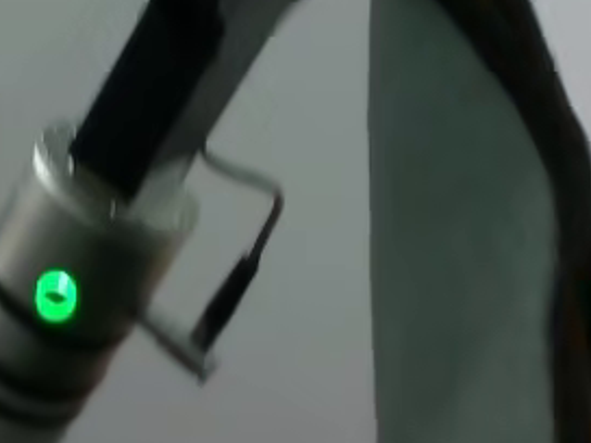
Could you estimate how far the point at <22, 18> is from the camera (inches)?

32.3 inches from the camera.

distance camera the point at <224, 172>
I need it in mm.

About 853 millimetres from the camera.

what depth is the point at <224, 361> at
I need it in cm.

The depth is 81.8 centimetres.

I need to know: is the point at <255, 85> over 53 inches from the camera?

no

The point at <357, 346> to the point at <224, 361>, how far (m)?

0.095 metres

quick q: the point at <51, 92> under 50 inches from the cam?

yes

